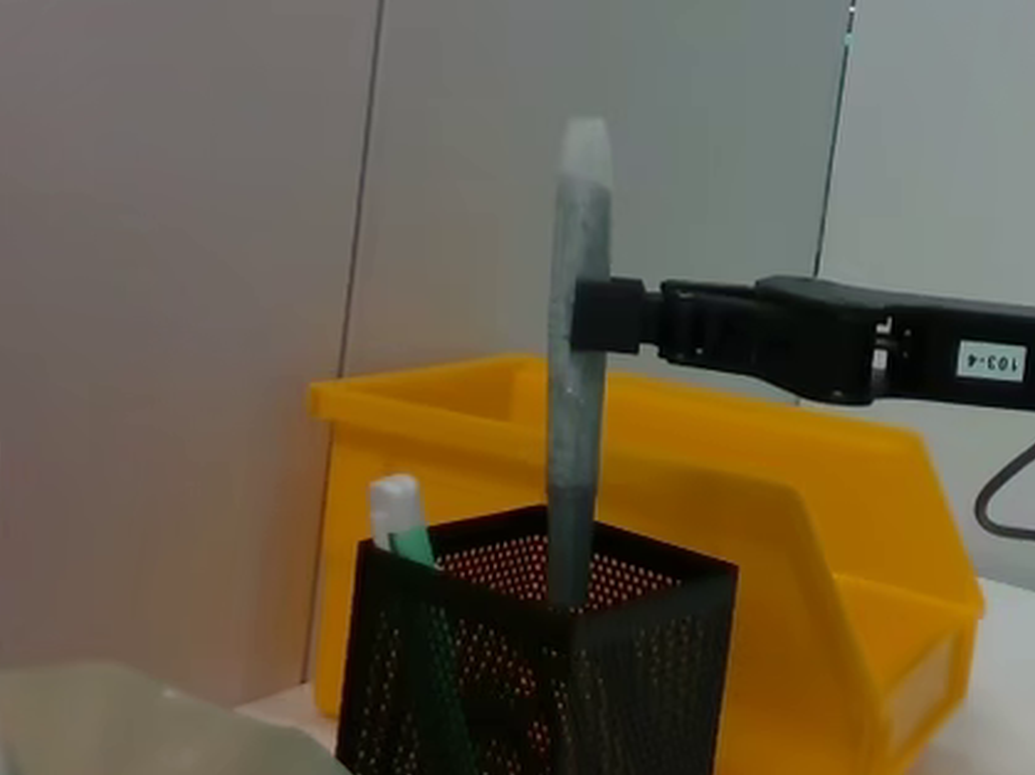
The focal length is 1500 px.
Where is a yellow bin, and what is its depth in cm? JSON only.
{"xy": [880, 559], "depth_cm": 58.0}
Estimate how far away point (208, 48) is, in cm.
48.6
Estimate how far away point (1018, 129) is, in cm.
86.9
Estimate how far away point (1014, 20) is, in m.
0.870
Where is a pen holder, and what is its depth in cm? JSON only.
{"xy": [512, 721], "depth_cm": 35.3}
